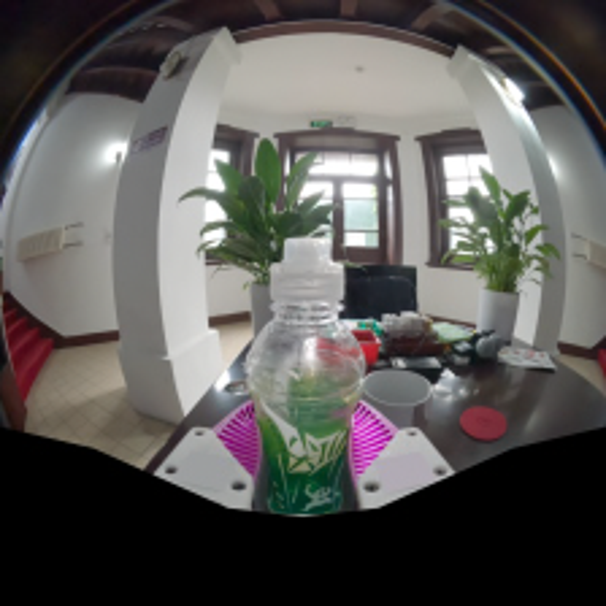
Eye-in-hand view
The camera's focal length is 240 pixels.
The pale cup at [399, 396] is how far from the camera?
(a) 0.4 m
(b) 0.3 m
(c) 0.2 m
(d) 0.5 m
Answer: b
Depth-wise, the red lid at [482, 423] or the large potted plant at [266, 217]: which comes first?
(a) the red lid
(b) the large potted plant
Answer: a
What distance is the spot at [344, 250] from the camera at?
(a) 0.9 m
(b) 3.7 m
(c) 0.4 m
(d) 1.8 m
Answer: b
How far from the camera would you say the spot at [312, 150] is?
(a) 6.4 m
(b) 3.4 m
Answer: b
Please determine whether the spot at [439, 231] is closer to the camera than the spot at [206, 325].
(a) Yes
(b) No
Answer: b
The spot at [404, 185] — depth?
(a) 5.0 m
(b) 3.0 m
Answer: b
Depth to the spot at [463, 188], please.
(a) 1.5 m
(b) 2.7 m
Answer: b
